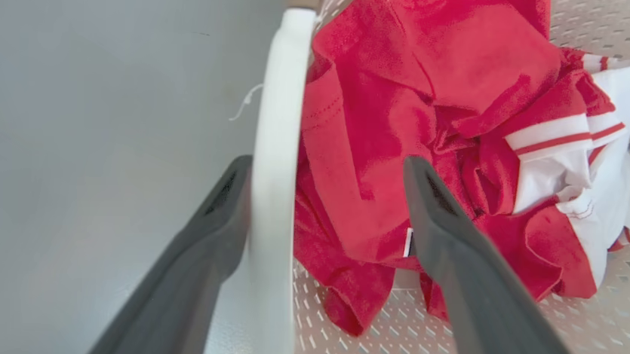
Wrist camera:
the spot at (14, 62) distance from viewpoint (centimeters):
20.8
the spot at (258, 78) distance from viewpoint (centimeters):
24.2
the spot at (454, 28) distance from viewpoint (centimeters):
14.7
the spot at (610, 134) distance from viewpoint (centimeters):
18.5
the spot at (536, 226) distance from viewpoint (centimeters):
20.7
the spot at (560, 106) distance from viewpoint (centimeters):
17.3
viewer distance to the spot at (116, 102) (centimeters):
22.5
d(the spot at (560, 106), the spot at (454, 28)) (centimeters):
7.2
